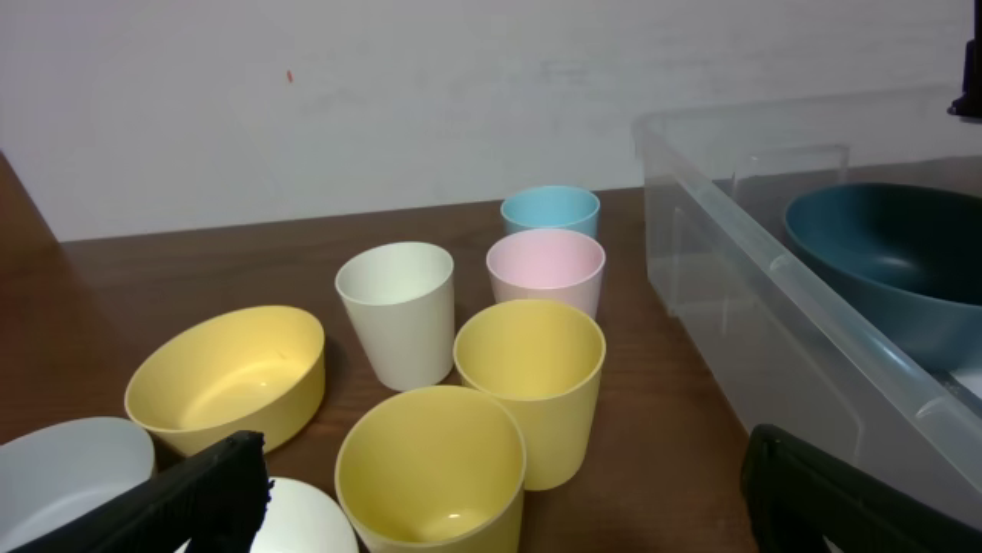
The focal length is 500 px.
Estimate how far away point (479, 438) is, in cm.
23.4
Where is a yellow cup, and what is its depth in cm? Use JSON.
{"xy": [530, 346], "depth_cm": 29.4}
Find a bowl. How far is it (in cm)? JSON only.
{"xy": [230, 378], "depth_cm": 36.8}
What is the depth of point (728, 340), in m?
0.286
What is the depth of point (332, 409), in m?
0.339
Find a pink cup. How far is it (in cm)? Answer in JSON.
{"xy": [547, 261], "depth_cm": 35.6}
